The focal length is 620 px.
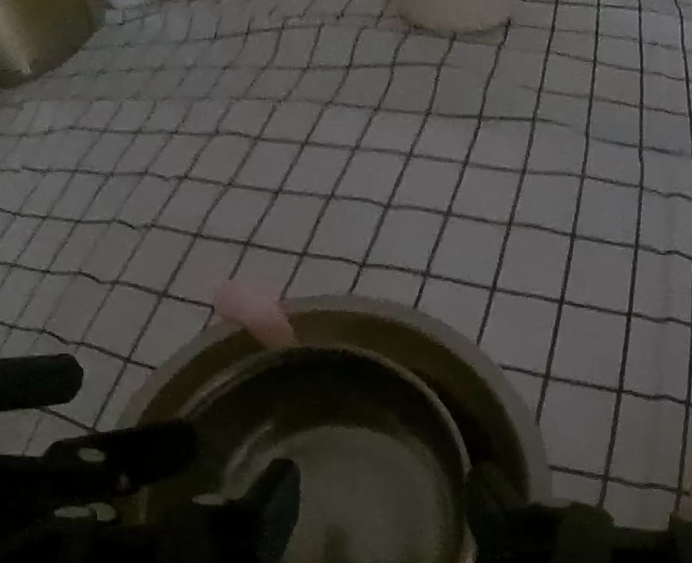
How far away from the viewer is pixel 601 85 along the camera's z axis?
17.03 inches

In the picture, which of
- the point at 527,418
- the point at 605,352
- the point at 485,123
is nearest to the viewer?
the point at 527,418

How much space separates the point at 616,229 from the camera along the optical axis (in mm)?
348

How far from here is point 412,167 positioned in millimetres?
408

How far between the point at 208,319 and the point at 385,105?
209 millimetres

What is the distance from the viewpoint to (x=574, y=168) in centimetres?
38.2

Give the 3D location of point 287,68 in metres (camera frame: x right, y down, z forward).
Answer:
(-0.051, -0.180, 0.505)

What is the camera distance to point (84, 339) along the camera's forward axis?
37.0cm

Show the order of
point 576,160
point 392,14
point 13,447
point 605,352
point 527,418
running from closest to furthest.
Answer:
point 527,418
point 605,352
point 13,447
point 576,160
point 392,14

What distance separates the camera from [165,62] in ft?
1.83

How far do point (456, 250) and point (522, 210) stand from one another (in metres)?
0.05

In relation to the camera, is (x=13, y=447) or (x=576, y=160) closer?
(x=13, y=447)

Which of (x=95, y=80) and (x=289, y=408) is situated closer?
(x=289, y=408)

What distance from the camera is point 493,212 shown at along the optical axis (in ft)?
1.22

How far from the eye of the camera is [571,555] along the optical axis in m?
0.07

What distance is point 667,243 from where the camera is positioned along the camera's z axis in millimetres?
337

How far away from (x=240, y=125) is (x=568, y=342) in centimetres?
29.4

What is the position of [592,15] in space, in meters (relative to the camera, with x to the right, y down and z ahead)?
(0.215, -0.242, 0.492)

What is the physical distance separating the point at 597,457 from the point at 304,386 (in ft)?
0.49

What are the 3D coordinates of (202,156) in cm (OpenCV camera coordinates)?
(-10.7, -9.4, 45.4)

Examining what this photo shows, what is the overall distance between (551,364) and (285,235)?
0.18 metres

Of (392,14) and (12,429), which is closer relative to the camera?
(12,429)

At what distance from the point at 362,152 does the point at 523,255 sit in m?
0.14
